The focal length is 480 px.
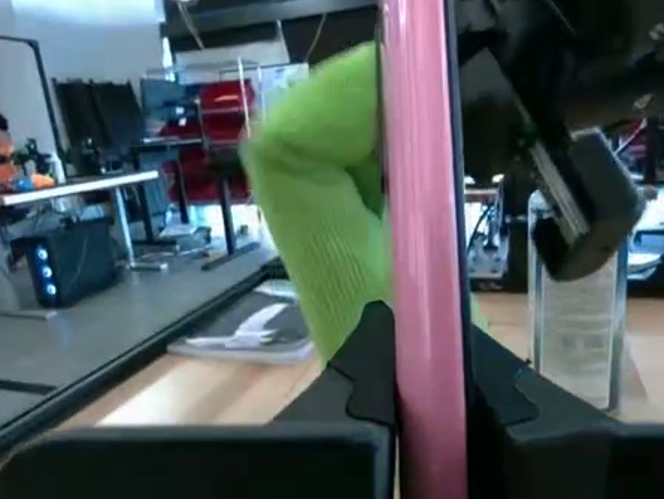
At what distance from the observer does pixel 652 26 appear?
167 millimetres

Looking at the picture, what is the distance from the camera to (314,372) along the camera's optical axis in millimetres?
453

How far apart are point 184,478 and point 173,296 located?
3552mm

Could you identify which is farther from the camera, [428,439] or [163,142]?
[163,142]

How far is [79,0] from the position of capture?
4.27m

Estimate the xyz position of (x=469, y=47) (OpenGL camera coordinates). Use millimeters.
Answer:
(59, 87, -203)

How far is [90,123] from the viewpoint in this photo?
3.97 m

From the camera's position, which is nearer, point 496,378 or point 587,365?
point 496,378

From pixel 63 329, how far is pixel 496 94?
3.35 meters

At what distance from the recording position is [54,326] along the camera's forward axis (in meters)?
3.11

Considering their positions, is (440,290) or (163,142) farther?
(163,142)

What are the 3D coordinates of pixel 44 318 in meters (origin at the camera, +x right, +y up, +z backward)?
(-1.842, -0.446, -3.254)

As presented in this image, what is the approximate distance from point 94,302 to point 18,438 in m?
3.39

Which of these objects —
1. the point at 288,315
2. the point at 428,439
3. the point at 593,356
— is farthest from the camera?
the point at 288,315

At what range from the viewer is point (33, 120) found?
4006 mm

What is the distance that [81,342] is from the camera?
2.80 m

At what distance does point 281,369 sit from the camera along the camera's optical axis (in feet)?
1.52

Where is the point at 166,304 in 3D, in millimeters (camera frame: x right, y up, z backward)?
(-1083, -359, -3288)

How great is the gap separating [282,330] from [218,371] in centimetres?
8.7

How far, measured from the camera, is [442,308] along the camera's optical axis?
0.224 feet

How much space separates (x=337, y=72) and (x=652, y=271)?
0.48 metres

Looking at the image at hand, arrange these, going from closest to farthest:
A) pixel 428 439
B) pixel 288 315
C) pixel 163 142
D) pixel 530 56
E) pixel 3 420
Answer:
pixel 428 439, pixel 530 56, pixel 3 420, pixel 288 315, pixel 163 142

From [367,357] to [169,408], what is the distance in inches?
15.36
